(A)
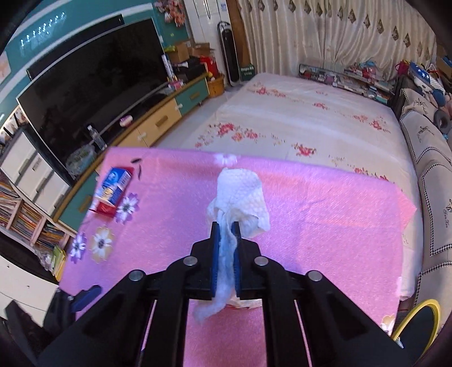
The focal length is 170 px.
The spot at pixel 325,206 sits 21.4 centimeters from the camera.
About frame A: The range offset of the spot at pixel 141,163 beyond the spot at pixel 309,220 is 12.5 centimeters.
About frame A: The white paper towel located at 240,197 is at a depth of 13.5 centimeters.
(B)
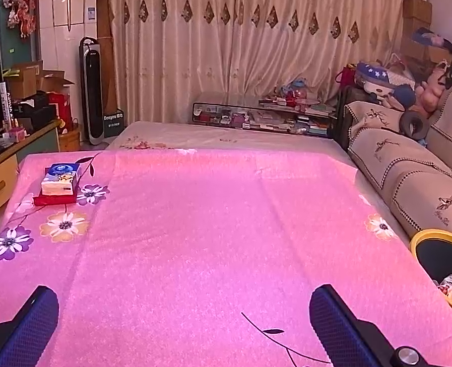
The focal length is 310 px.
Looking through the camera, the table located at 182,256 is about 37.2 centimeters away.
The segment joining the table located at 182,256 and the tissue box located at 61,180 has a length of 24.7 centimeters.
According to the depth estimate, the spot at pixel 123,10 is 258.5 centimeters from the camera.
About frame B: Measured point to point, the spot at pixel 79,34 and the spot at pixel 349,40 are 250.5 centimeters apart.
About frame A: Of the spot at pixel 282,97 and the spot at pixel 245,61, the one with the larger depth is the spot at pixel 245,61.
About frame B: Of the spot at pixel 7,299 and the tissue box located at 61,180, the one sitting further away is the tissue box located at 61,180.
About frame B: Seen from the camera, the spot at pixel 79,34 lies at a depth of 226.4 centimeters.
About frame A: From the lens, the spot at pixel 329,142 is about 100.9 centimeters away.
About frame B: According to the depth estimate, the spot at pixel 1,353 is 5.6 centimeters from the camera.
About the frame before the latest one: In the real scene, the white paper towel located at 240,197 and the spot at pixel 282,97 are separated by 167.3 centimeters, point to point.
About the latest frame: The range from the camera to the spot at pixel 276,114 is 279.6 centimeters.
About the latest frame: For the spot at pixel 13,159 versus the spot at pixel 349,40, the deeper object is the spot at pixel 349,40.
